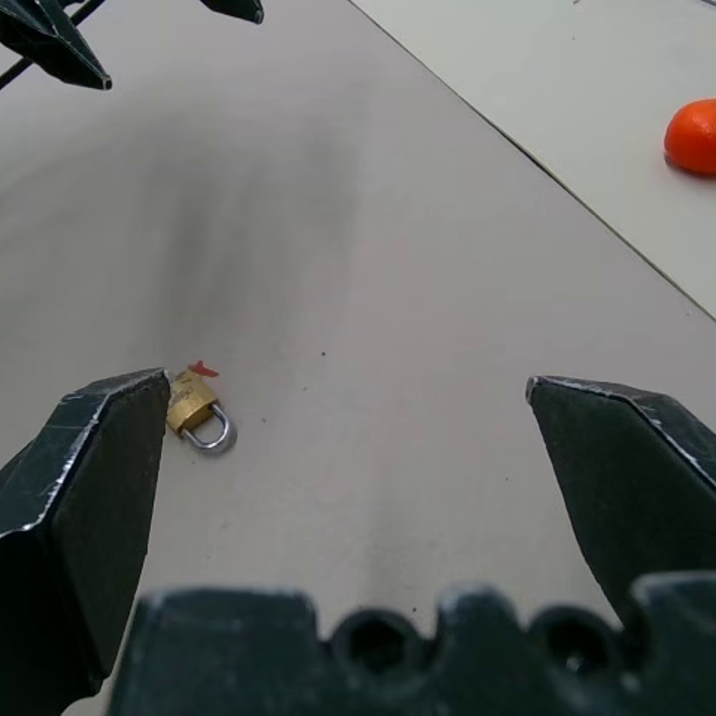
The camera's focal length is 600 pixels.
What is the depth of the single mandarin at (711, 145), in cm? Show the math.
True size ≈ 4.0 cm
Edge pixels: (711, 99), (711, 176)
Size in pixels = 176 - 99 = 77 px
Distance from the camera = focal length · true size / size in pixels = 600 · 4.0 / 77 = 31.2 cm
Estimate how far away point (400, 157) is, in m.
0.338
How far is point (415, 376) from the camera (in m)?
0.255
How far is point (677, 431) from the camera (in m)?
0.070
